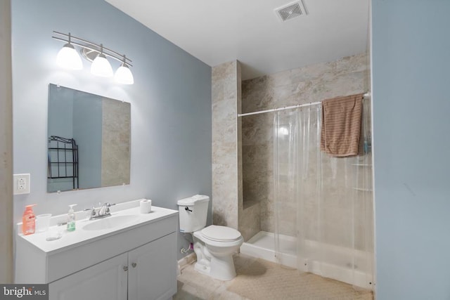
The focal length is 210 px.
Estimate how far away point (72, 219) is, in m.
1.384
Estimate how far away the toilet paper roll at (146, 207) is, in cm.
168.6
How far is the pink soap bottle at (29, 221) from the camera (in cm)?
120.9
